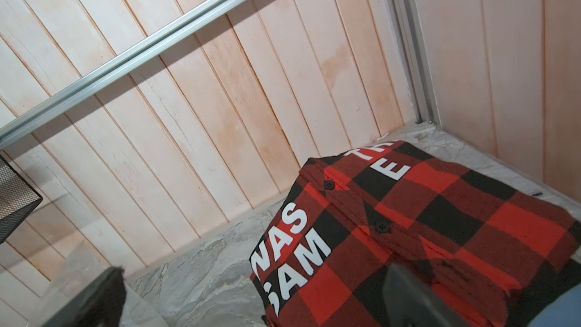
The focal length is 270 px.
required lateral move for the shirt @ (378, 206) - Right.
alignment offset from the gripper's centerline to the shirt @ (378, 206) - Right 126 mm, down 108 mm.
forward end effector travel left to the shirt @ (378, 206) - 160 mm.
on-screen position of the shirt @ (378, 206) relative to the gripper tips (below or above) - Above.
